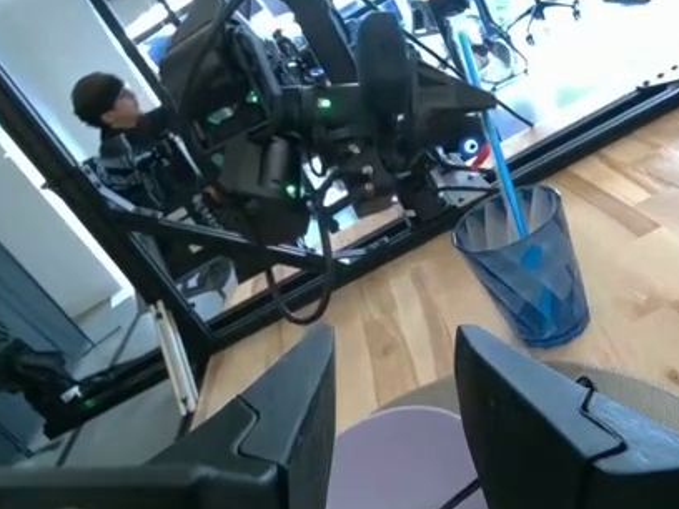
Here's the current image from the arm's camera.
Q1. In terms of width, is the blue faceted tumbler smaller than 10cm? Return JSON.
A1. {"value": true}

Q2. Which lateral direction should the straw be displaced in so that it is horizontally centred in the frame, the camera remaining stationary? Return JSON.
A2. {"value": "left"}

